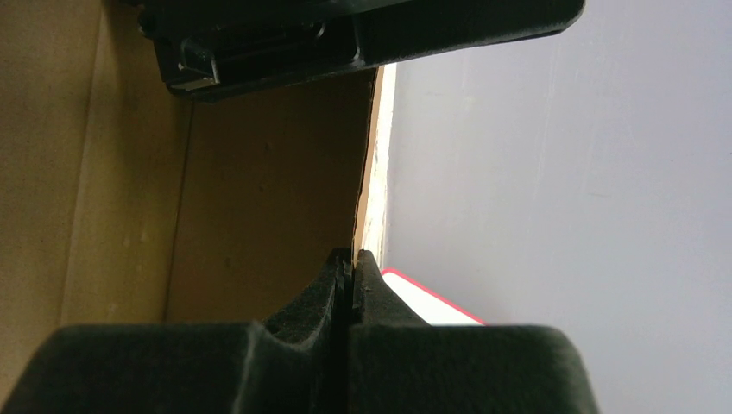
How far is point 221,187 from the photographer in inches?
6.69

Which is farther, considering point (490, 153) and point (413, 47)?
point (490, 153)

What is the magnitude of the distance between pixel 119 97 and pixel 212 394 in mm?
144

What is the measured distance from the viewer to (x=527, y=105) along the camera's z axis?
1.864ft

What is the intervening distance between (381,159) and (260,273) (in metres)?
0.435

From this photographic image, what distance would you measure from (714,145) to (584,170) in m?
0.155

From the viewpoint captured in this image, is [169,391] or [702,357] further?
[702,357]

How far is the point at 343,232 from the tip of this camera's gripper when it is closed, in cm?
1.6

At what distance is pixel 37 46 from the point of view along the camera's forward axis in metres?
0.108

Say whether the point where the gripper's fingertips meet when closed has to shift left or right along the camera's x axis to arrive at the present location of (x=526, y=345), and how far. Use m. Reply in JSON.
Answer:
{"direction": "right", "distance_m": 0.019}

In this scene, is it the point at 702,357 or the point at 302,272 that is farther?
the point at 702,357

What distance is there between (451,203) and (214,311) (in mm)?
516

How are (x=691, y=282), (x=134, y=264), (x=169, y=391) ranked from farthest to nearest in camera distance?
(x=691, y=282)
(x=134, y=264)
(x=169, y=391)

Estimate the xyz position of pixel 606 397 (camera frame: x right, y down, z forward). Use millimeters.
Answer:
(408, 323, 635)

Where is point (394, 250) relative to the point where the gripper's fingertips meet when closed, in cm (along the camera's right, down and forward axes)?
(5.4, 5.8, 54.5)

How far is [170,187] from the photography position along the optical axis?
16.6cm

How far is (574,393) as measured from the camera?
0.096ft

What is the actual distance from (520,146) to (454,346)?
0.609 m

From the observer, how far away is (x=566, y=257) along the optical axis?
60.1 centimetres

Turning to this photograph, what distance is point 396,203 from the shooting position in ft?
2.199

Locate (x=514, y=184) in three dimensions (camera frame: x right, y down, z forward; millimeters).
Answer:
(236, -40, 601)

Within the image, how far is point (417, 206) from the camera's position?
660mm

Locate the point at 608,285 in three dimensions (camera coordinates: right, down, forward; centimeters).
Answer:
(38.2, 12.2, 59.1)

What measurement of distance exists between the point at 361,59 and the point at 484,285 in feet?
2.051

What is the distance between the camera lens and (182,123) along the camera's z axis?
0.167m

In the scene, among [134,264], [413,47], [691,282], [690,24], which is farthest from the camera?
[691,282]

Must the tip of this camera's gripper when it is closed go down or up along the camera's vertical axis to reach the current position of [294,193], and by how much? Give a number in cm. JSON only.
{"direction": "up", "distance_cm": 2.6}
